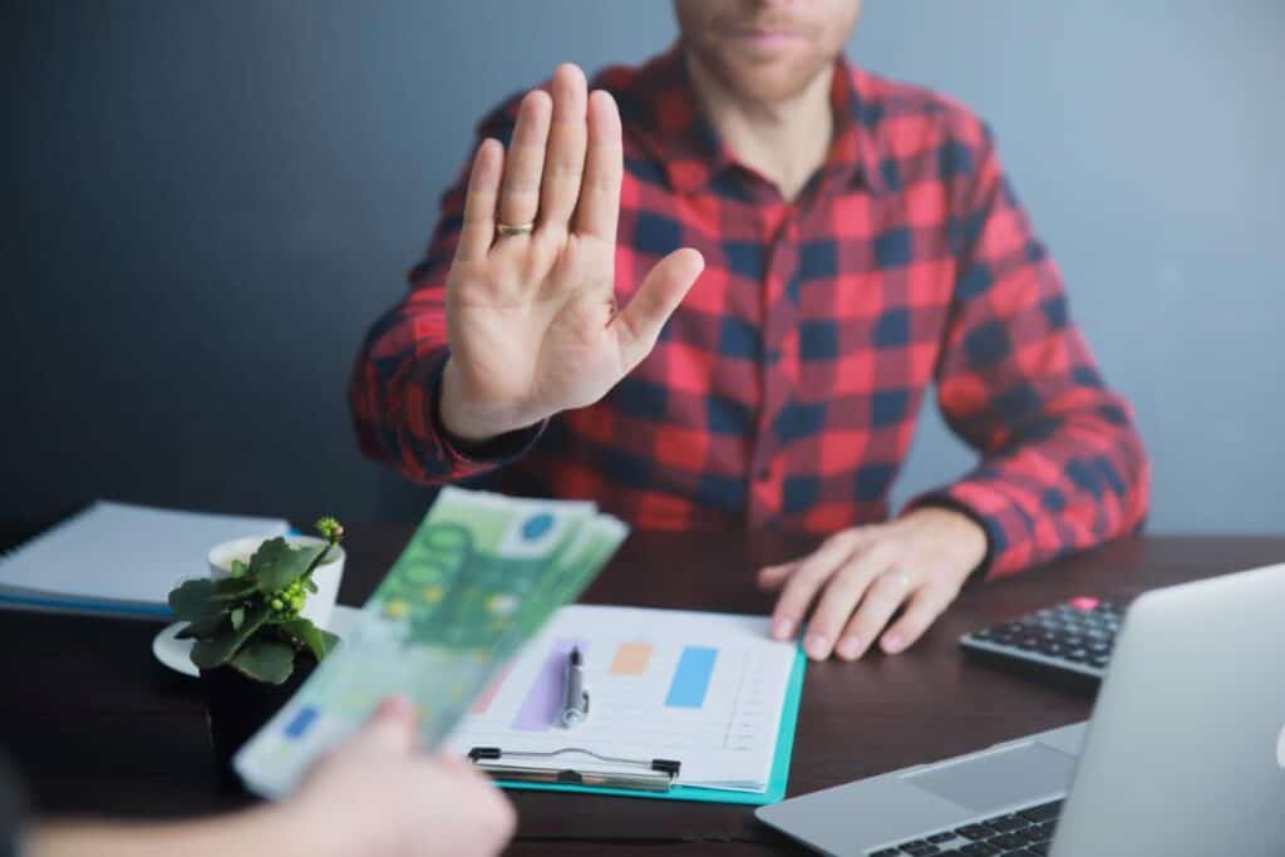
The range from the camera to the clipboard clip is 1.2 m.
